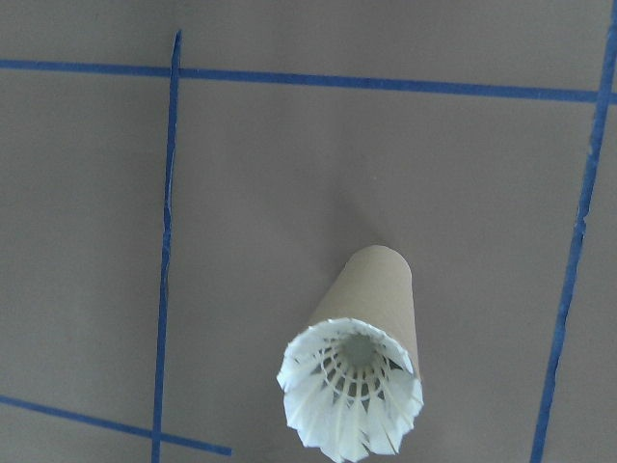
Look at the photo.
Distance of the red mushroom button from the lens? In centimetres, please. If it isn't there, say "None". None
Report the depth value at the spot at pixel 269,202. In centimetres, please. 44.9
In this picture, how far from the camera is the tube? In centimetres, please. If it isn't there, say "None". 28.5
